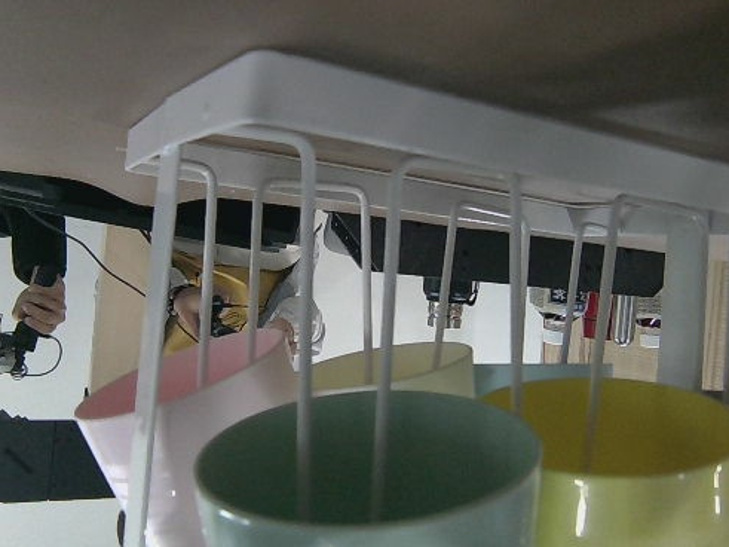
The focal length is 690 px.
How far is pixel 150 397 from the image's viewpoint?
181 millimetres

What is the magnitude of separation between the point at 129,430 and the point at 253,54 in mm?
127

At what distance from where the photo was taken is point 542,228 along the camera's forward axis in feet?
1.144

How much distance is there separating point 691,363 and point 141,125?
0.241 m

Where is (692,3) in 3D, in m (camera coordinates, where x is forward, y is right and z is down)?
(0.096, 0.046, -0.038)

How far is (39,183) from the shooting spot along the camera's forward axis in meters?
0.479

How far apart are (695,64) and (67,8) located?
111 millimetres

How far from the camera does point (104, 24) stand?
12.8 centimetres

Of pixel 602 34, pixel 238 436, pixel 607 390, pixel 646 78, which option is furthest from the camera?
pixel 607 390

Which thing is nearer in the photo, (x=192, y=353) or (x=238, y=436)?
(x=238, y=436)

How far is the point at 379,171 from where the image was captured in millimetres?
293

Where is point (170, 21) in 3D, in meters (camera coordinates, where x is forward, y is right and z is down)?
(0.122, -0.035, -0.045)

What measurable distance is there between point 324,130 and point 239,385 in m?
0.104

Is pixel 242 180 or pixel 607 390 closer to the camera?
pixel 607 390

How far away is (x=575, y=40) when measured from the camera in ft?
0.378

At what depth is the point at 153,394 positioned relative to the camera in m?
0.181

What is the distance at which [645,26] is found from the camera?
0.106m

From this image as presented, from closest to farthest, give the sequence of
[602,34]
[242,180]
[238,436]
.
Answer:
[602,34] → [238,436] → [242,180]

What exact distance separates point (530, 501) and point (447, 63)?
89mm

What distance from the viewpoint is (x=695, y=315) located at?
29.6cm

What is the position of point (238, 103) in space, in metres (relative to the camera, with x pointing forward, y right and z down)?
(0.138, -0.025, -0.034)

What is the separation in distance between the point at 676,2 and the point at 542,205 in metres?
0.254

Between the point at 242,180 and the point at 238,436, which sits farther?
the point at 242,180
